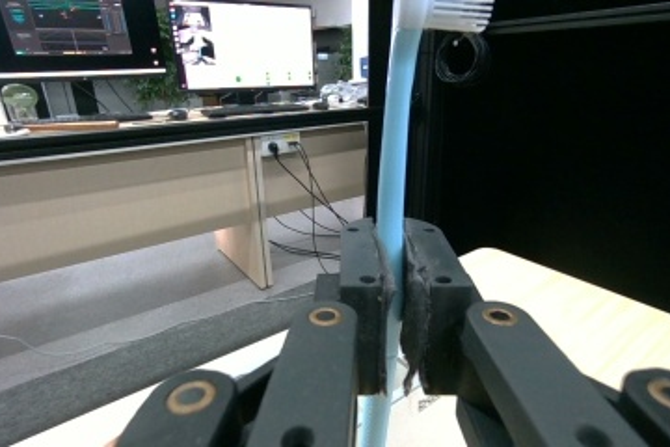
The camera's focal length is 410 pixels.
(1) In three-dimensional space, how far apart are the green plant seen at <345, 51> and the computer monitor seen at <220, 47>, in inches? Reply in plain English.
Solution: About 133.4 inches, straight-line.
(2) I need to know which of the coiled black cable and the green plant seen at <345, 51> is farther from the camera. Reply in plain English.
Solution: The green plant, by depth.
